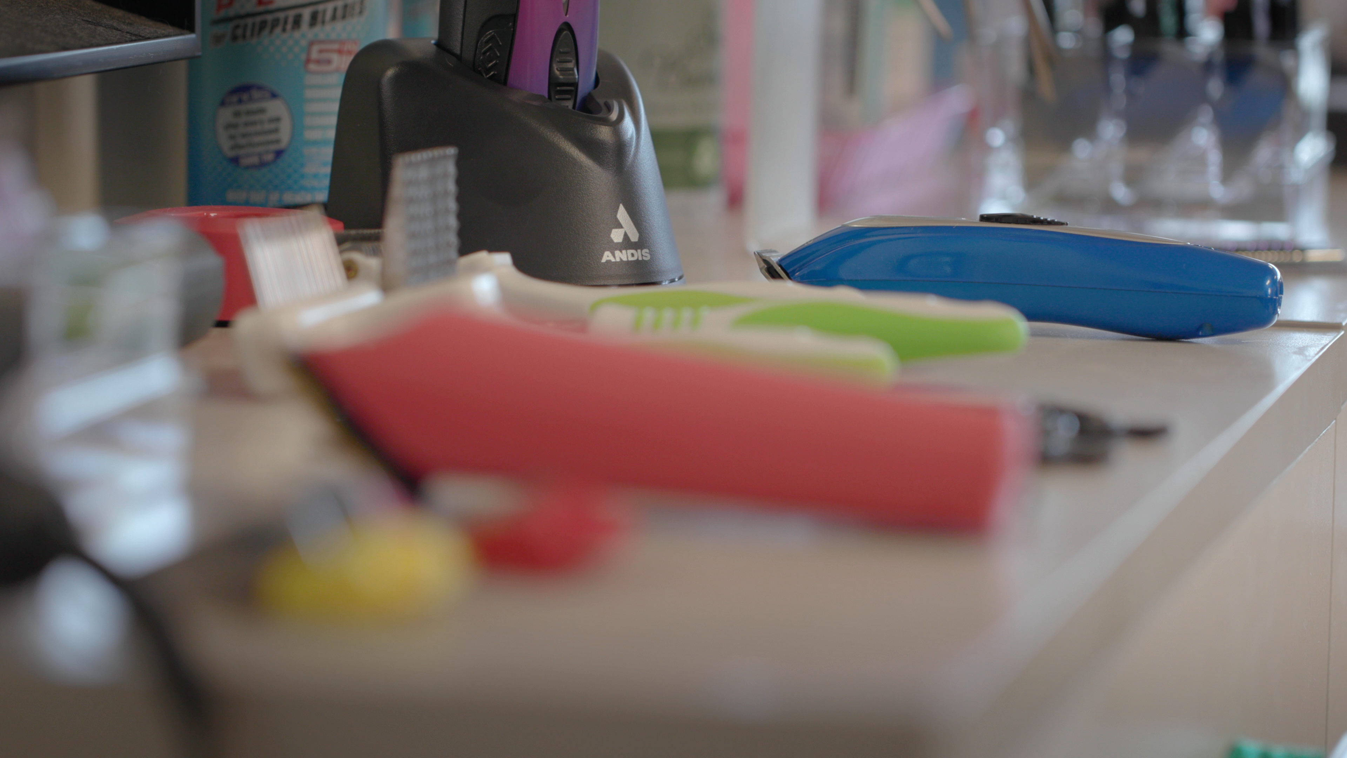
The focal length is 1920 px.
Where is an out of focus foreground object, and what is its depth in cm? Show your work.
Location: (690, 434)
Edges: (307, 364), (1024, 472)
Size in pixels = sqrt((1024 - 307)**2 + (472 - 364)**2) = 725 px
True size ~ 13.9 cm
Distance from the camera = focal length * true size / size in pixels = 1920 * 13.9 / 725 = 36.8 cm
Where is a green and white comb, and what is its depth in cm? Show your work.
Location: (766, 310)
Edges: (463, 270), (1025, 331)
Size in pixels = sqrt((1025 - 463)**2 + (331 - 270)**2) = 565 px
True size ~ 13.7 cm
Distance from the camera = focal length * true size / size in pixels = 1920 * 13.7 / 565 = 46.6 cm
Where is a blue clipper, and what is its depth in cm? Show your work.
Location: (1047, 274)
Edges: (756, 254), (1277, 298)
Size in pixels = sqrt((1277 - 756)**2 + (298 - 254)**2) = 523 px
True size ~ 15.6 cm
Distance from the camera = focal length * true size / size in pixels = 1920 * 15.6 / 523 = 57.3 cm
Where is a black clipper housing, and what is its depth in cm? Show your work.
Location: (511, 163)
Edges: (341, 99), (672, 231)
Size in pixels = sqrt((672 - 341)**2 + (231 - 99)**2) = 356 px
True size ~ 11.0 cm
Distance from the camera = focal length * true size / size in pixels = 1920 * 11.0 / 356 = 59.3 cm
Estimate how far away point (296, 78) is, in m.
0.69
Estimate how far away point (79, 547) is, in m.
0.36
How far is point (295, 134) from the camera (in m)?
0.69
